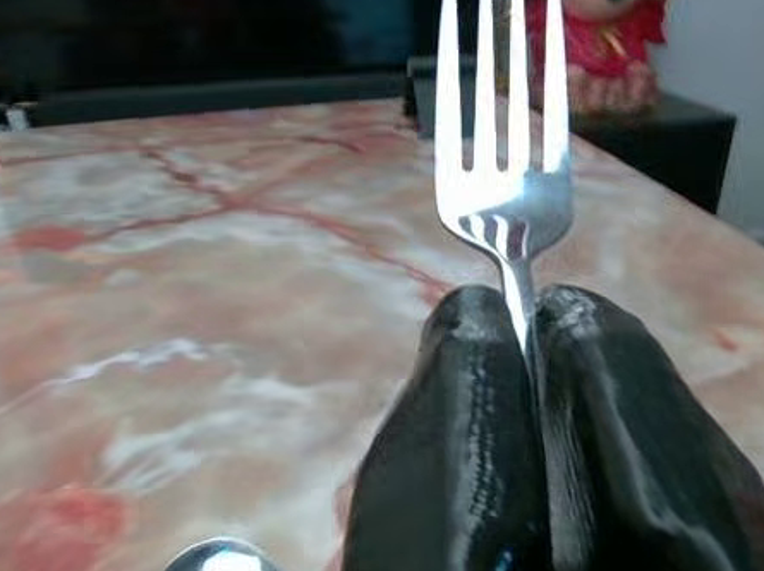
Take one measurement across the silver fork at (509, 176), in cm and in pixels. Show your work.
Real size ≈ 2.3 cm
Endpoints: (435, 180), (568, 174)
Apparent size = √((568 - 435)² + (180 - 174)²) = 133 px
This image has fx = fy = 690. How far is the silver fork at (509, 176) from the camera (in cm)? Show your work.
Distance from the camera = focal length · real size / apparent size = 690 · 2.3 / 133 = 11.9 cm
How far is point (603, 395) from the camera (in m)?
0.069
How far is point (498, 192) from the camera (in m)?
0.116
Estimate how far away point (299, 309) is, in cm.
35.4
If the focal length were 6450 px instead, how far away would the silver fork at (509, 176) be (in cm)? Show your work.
Distance from the camera = focal length · real size / apparent size = 6450 · 2.3 / 133 = 111.5 cm
